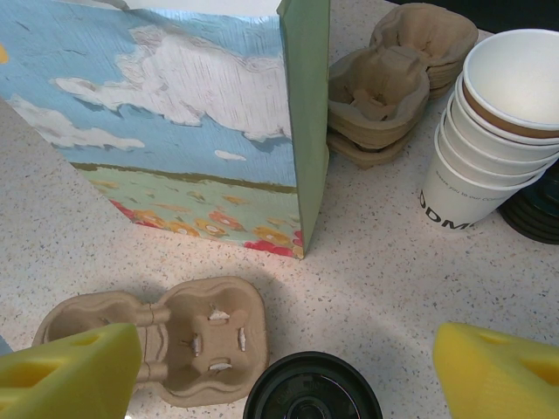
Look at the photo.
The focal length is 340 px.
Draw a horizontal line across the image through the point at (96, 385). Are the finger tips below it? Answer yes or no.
No
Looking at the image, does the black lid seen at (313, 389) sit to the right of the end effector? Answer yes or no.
Yes
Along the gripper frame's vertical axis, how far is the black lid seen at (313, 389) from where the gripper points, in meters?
down by 0.123
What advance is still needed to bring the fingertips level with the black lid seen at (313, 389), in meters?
0.075
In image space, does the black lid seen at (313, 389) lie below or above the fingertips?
Below
